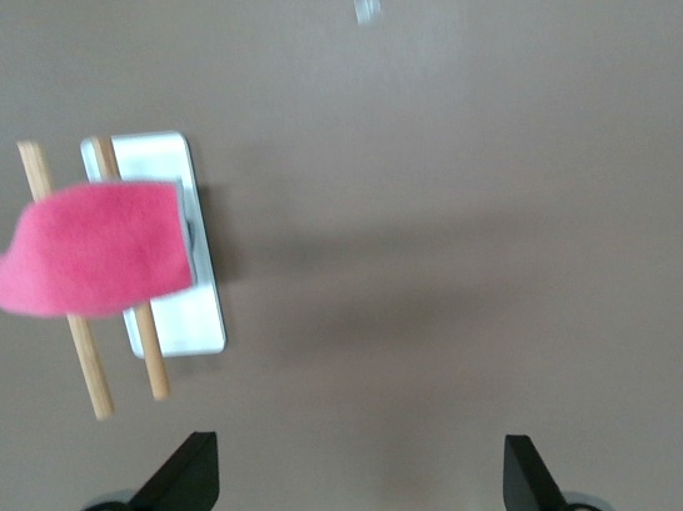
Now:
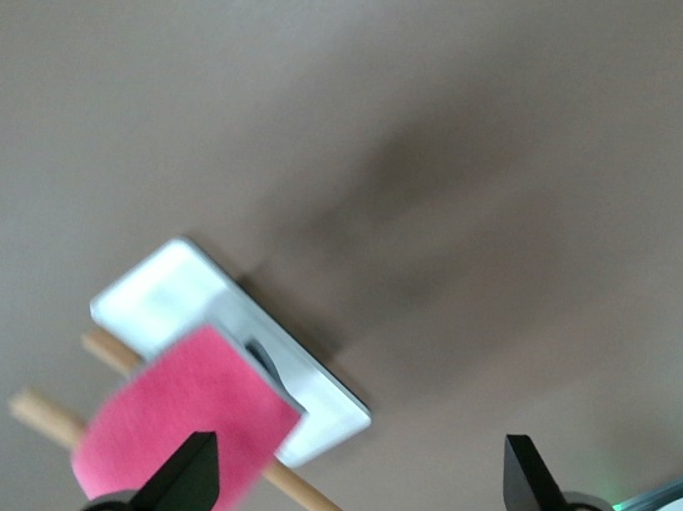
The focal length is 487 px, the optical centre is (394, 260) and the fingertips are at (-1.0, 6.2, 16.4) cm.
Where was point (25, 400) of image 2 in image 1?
[30, 148]
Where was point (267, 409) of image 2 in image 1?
[173, 263]
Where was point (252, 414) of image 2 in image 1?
[162, 260]
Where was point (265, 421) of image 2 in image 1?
[167, 271]
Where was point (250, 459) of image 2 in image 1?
[142, 285]
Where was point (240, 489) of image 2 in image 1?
[120, 300]
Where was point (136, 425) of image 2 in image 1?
[88, 212]
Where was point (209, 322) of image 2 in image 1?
[174, 185]
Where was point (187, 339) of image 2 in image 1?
[154, 184]
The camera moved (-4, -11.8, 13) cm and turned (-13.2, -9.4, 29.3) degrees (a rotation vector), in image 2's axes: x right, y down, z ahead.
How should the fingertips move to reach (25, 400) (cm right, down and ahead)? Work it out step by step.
Same point in image 1: (30, 148)
Lens distortion: small
With the camera's turn undone = (30, 148) rotated by (13.2, 9.4, -29.3) degrees = (96, 212)
Parallax in y = 212 - 400 = -188 px
Pixels from centre = 212 - 260 = -48 px
Depth = (focal length * move down - pixels from centre * move ahead) / parallax = (487 * (-11.8) - (-48) * 13) / (-188) = (-5746.6 - (-624)) / (-188) = -5122.6 / (-188) = 27.2 cm
Right of the camera ~ -20.8 cm
Down from the camera ~ 8.0 cm
From the fingertips = (right, down, depth) - fingertips = (-20.8, 8.0, 27.2) - (-1.0, 6.2, 16.4) = (-19.8, 1.8, 10.8) cm
If I closed now, would that point be between the fingertips? no
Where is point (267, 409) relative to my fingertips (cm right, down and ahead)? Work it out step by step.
Same point in image 1: (173, 263)
Lens distortion: small
With the camera's turn undone = (173, 263) rotated by (13.2, 9.4, -29.3) degrees = (261, 241)
Parallax in y = 241 - 409 = -168 px
Pixels from centre = 241 - 260 = -19 px
Depth = (focal length * move down - pixels from centre * move ahead) / parallax = (487 * (-11.8) - (-19) * 13) / (-168) = (-5746.6 - (-247)) / (-168) = -5499.6 / (-168) = 32.7 cm
Right of the camera = (x - centre x) * depth / focal length = (267 - 394) * 32.7 / 487 = -8.5 cm
Down from the camera = (y - centre y) * depth / focal length = (409 - 260) * 32.7 / 487 = 10.0 cm
From the fingertips = (right, down, depth) - fingertips = (-8.5, 10.0, 32.7) - (-1.0, 6.2, 16.4) = (-7.5, 3.8, 16.3) cm
If I closed now, would that point be between the fingertips? no
